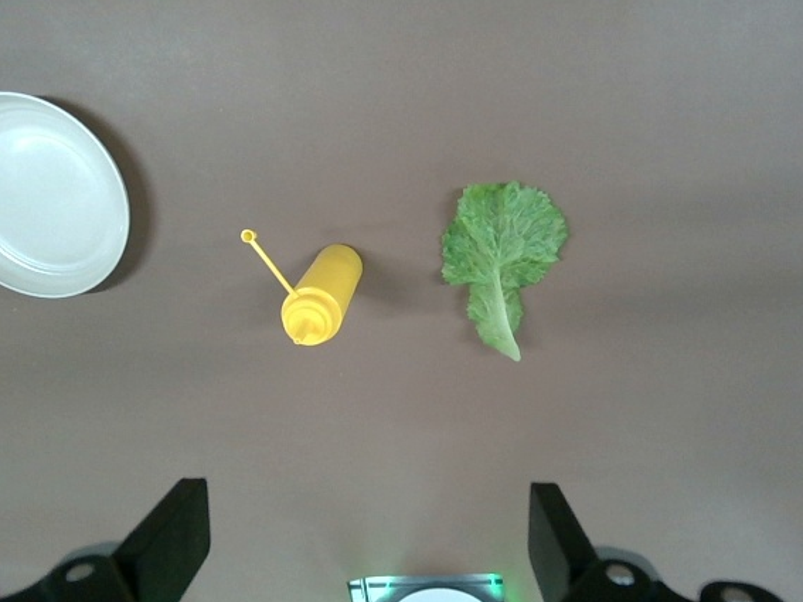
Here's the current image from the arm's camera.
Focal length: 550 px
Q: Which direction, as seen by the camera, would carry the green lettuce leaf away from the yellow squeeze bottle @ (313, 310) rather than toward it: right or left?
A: Right
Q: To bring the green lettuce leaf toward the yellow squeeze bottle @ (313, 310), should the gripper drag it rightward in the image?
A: No
